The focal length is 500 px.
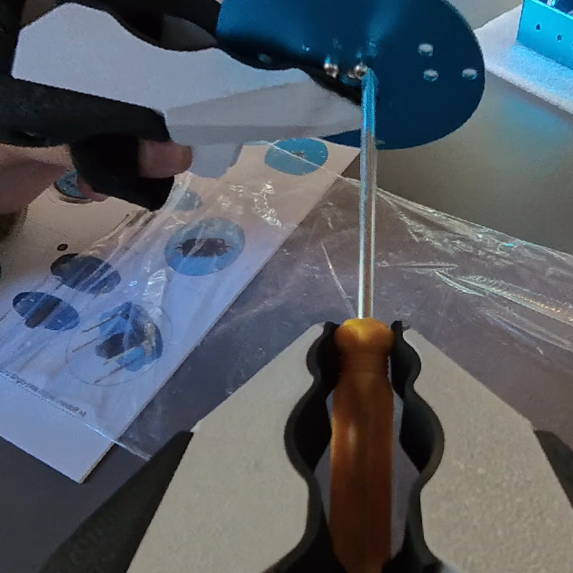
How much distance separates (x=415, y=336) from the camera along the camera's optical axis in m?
0.12

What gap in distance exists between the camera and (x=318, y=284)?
0.786ft

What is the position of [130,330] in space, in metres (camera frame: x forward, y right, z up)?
(0.241, -0.067, -0.023)

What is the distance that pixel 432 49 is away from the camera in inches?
5.79

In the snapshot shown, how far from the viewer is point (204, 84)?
0.17m

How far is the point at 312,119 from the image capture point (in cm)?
17.1

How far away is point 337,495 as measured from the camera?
0.12m

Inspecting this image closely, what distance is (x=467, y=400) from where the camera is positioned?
3.74 inches

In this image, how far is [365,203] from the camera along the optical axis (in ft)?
0.48

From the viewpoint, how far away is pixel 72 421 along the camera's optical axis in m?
0.21
